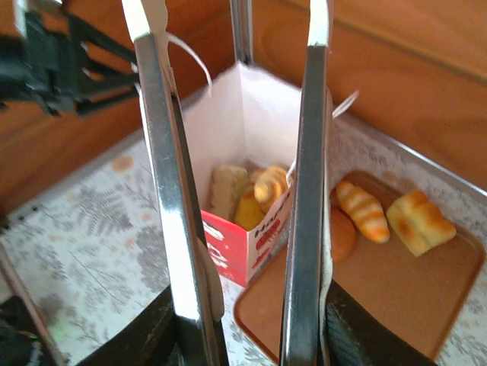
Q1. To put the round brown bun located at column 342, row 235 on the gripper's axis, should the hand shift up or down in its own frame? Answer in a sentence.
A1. In the gripper's own frame, the vertical direction toward the round brown bun located at column 342, row 235 is down.

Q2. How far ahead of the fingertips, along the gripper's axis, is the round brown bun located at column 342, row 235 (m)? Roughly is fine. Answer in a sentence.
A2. Depth-wise, along the approach, the round brown bun located at column 342, row 235 lies in front of the fingers by 0.33 meters.

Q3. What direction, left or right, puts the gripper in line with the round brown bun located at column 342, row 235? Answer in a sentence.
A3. Compared with the jaws, the round brown bun located at column 342, row 235 is off to the right.

